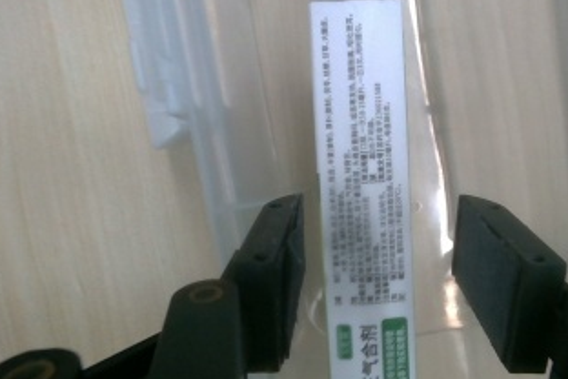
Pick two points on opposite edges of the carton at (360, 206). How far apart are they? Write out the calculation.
Actual size ≈ 2.6 cm
Opposite edges: (321, 208), (408, 204)
Size in the image = √((408 - 321)² + (208 - 204)²) = 87 px
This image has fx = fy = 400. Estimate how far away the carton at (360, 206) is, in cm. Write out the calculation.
Distance from the camera = focal length · actual size / size in the image = 400 · 2.6 / 87 = 12.0 cm
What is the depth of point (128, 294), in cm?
22.2
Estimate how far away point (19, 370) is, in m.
0.054
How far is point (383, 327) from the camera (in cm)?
12.2
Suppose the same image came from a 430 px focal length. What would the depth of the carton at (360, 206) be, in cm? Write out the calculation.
Distance from the camera = focal length · actual size / size in the image = 430 · 2.6 / 87 = 12.9 cm
